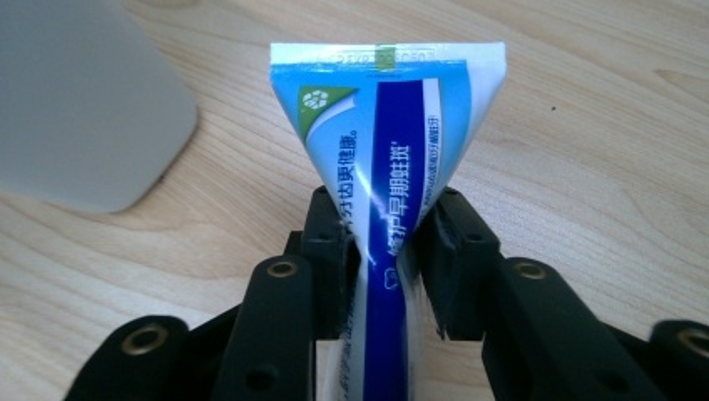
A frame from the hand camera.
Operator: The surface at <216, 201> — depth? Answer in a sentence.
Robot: From the lens, the surface at <216, 201> is about 6.3 inches away.
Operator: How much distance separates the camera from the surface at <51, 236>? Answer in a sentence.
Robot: The distance from the camera to the surface at <51, 236> comes out to 6.3 inches.
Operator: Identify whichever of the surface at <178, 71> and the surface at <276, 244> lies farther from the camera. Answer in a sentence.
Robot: Of the surface at <178, 71> and the surface at <276, 244>, the camera is farther from the surface at <178, 71>.
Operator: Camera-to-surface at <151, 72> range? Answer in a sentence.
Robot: From the viewpoint of this photo, the surface at <151, 72> is 5.1 inches away.
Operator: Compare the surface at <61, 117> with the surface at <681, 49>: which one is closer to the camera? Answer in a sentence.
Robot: Of the surface at <61, 117> and the surface at <681, 49>, nearest the camera position is the surface at <61, 117>.
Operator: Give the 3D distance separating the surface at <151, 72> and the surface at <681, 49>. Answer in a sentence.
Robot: The Euclidean distance from the surface at <151, 72> to the surface at <681, 49> measures 9.1 inches.
